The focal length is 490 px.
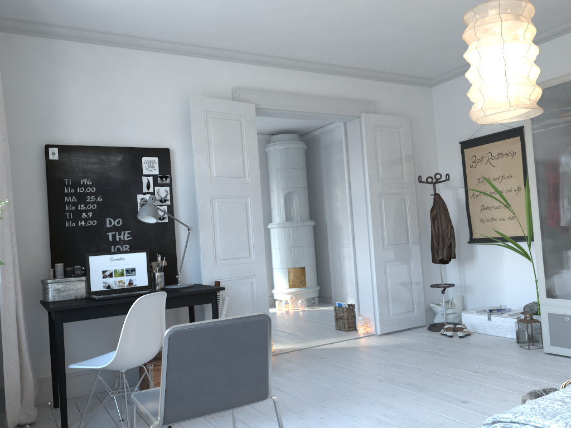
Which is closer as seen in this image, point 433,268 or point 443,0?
point 443,0

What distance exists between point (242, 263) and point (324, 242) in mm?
3876

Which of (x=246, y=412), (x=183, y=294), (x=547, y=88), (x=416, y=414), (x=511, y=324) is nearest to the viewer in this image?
(x=416, y=414)

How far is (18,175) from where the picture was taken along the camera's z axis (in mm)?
3648

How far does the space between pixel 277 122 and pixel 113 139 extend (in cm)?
365

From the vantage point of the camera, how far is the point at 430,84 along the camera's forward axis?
229 inches

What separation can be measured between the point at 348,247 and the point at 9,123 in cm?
499

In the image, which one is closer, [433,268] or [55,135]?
[55,135]

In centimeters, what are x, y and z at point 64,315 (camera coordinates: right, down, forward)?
(-138, 58, 308)

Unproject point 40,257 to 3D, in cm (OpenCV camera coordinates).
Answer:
(-182, 26, 369)

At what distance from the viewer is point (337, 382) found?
3.62 meters

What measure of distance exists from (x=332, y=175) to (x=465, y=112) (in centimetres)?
266

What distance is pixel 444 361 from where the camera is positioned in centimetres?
397

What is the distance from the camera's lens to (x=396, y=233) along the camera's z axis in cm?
534

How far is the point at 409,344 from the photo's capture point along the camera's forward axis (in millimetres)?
4665

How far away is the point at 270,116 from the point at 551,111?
4.22m

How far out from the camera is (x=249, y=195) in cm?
448

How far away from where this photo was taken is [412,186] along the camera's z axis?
5.50 meters

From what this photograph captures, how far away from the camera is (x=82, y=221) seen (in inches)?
149

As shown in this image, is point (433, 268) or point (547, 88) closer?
point (433, 268)

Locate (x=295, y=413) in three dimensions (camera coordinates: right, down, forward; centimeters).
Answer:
(6, 117, 303)

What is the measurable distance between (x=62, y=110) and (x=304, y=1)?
6.65 ft

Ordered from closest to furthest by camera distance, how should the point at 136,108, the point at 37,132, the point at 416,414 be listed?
the point at 416,414 < the point at 37,132 < the point at 136,108
